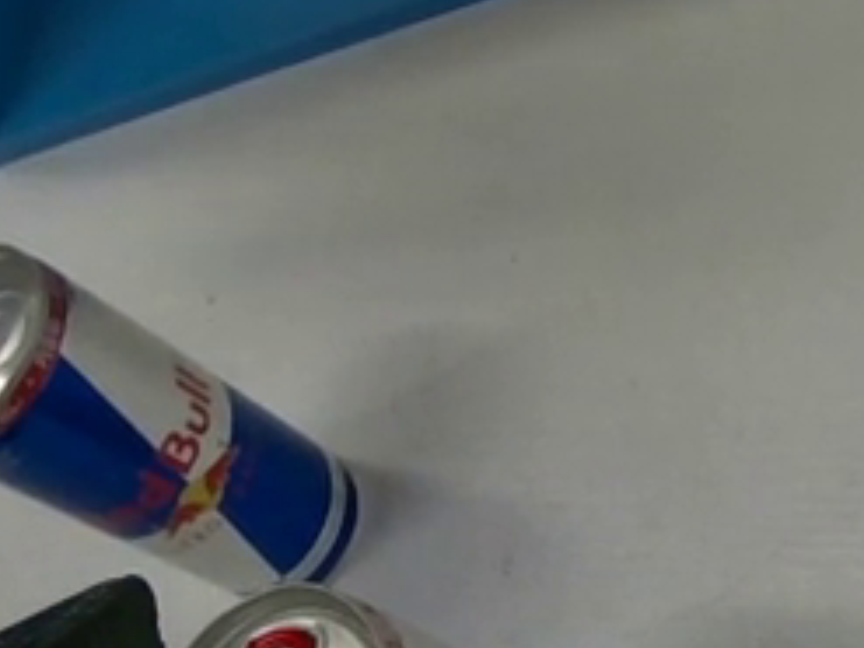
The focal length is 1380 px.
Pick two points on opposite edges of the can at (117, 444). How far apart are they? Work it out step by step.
True size ~ 4.9 cm
Endpoints: (74, 514), (176, 351)
Size in pixels = sqrt((176 - 74)**2 + (514 - 351)**2) = 192 px
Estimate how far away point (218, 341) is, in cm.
48.0
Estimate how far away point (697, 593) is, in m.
0.364
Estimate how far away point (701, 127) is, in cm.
42.6
